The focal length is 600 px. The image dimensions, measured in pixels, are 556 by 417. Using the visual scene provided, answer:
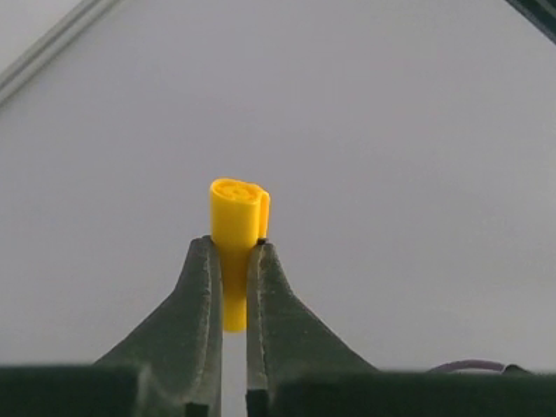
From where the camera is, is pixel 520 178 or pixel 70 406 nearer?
pixel 70 406

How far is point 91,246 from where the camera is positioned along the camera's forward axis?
87.7cm

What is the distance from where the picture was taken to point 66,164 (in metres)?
0.893

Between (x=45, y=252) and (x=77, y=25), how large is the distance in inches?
13.77

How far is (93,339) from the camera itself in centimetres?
86.1

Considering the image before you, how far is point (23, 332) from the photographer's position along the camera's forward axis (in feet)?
2.837

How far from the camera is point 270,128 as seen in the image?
34.73 inches

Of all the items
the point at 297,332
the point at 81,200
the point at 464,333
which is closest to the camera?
the point at 297,332

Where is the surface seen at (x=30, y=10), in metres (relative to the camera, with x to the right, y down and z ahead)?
(-0.355, -0.283, 0.828)

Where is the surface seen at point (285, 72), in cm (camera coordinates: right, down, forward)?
(0.9, -20.4, 88.9)

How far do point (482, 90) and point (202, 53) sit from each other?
41.3cm

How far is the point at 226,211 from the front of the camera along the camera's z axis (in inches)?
5.38

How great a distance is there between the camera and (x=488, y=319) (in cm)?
83.3

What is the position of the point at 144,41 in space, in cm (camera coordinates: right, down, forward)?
(-20.6, -25.9, 90.9)

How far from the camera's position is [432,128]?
0.864 metres

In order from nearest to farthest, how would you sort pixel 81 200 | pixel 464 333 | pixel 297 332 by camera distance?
1. pixel 297 332
2. pixel 464 333
3. pixel 81 200

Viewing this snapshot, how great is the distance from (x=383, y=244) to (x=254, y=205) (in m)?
0.732

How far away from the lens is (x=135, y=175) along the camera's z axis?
88.7cm

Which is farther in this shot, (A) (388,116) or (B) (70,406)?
(A) (388,116)

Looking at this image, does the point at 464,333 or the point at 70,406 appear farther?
the point at 464,333

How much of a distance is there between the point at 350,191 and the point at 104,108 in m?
0.391

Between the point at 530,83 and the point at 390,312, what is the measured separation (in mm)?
380

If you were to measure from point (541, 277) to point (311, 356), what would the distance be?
32.83 inches
